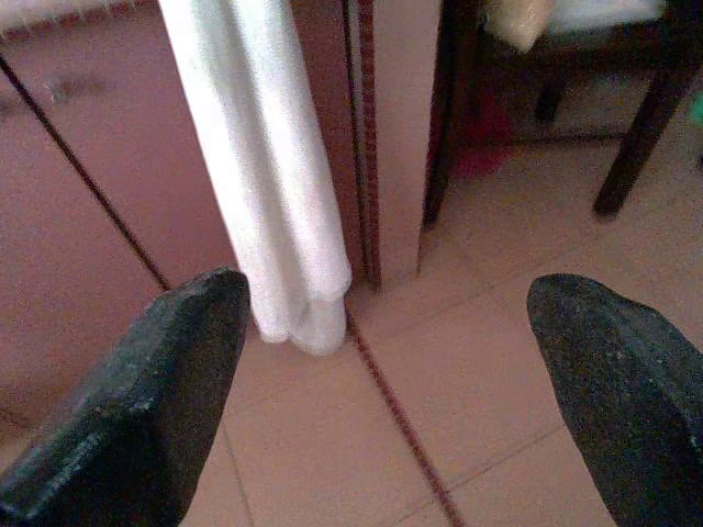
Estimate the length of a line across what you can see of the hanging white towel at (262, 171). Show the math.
Real size ≈ 12.9 cm
Opposite edges: (212, 186), (325, 153)
Size in the image = √((325 − 212)² + (186 − 153)²) = 118 px
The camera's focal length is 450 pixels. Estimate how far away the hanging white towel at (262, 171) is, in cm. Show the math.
Distance = focal length × real size / size in the image = 450 × 12.9 / 118 = 49.2 cm
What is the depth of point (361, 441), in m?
0.757
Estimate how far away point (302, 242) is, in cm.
55.9
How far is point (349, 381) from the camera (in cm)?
81.9
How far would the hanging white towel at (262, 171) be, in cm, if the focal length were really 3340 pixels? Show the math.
Distance = focal length × real size / size in the image = 3340 × 12.9 / 118 = 365.1 cm
